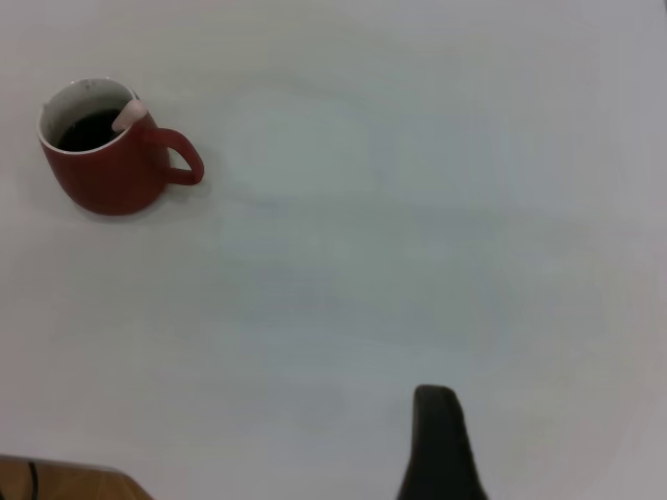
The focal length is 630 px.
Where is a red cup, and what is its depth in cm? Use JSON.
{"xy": [117, 177], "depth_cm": 52.5}
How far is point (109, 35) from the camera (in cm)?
67.6
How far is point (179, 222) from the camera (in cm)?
56.4
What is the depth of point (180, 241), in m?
0.55
